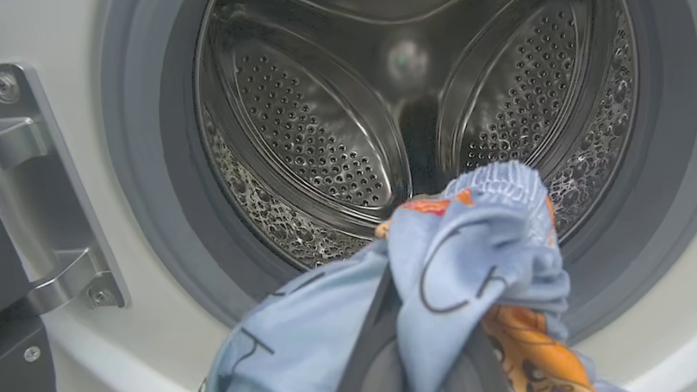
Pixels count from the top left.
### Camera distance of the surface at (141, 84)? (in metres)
0.208 m

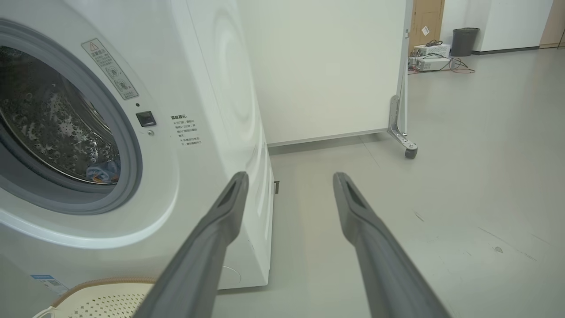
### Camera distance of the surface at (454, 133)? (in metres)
1.084 m

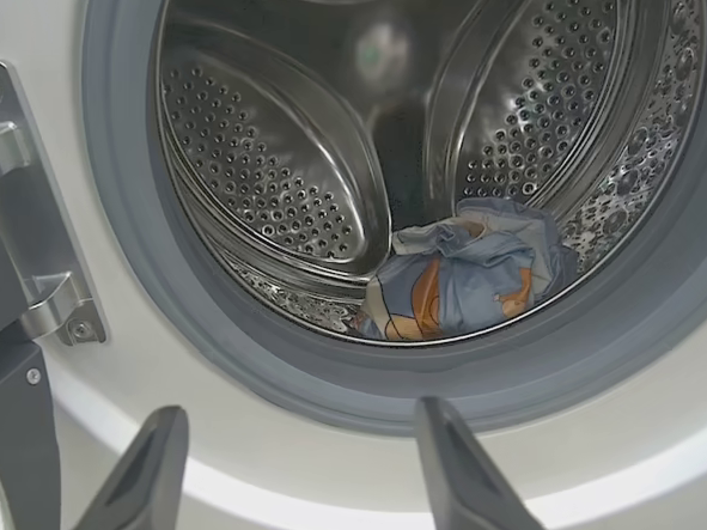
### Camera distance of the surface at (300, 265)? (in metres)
0.697 m

